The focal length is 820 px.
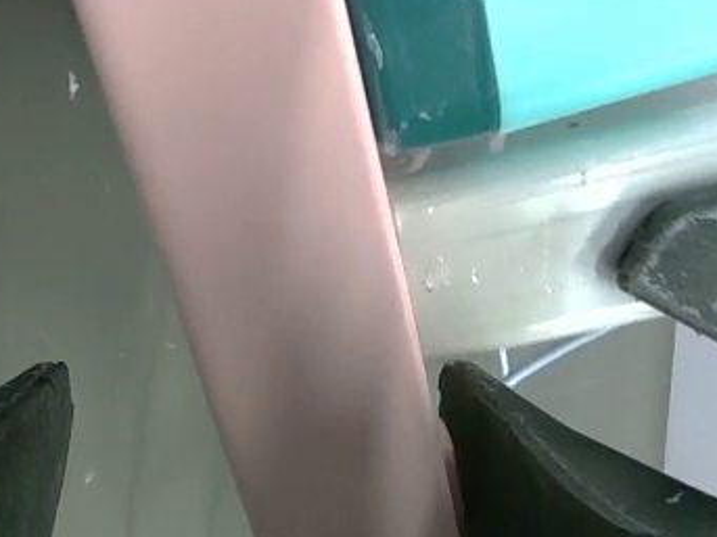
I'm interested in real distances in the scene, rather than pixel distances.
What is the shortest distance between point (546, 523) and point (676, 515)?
0.055 feet

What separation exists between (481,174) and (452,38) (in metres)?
0.019

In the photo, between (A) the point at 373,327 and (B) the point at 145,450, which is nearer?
(A) the point at 373,327

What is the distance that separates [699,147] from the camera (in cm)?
10.9

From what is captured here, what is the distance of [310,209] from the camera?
3.68 inches

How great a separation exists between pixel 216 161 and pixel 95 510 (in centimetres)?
16.4

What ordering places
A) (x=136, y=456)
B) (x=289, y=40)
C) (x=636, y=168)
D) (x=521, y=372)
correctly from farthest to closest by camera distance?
(x=521, y=372)
(x=136, y=456)
(x=636, y=168)
(x=289, y=40)

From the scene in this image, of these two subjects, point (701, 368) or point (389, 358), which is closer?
point (389, 358)

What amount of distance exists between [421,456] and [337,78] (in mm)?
49

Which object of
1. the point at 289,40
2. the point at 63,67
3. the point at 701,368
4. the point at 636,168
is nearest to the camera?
the point at 289,40

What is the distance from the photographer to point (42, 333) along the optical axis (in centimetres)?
20.4

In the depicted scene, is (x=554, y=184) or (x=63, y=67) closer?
(x=554, y=184)

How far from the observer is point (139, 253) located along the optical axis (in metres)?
0.228

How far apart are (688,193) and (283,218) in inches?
2.11

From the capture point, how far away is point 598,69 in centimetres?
10.0

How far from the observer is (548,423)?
116mm

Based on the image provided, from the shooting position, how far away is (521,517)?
10.5 centimetres

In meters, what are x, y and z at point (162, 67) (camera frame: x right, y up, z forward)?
(-0.021, 0.022, 0.087)

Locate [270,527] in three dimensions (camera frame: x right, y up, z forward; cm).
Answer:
(-1.2, -3.4, 10.7)

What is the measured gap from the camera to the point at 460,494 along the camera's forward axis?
0.444ft

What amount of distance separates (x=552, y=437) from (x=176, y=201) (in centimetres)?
5.7

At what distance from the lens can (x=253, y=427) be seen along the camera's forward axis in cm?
10.2

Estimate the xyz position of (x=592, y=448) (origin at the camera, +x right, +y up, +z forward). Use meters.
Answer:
(0.028, -0.022, 0.105)
